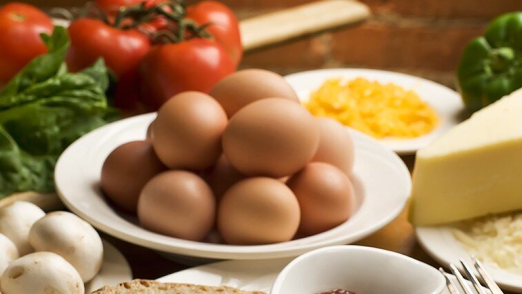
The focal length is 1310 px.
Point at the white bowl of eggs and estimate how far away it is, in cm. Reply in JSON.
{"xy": [232, 175], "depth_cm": 82.3}
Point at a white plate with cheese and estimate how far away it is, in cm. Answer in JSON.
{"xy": [415, 83], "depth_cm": 108.3}
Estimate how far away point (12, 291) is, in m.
0.72
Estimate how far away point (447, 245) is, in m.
0.82
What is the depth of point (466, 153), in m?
0.85
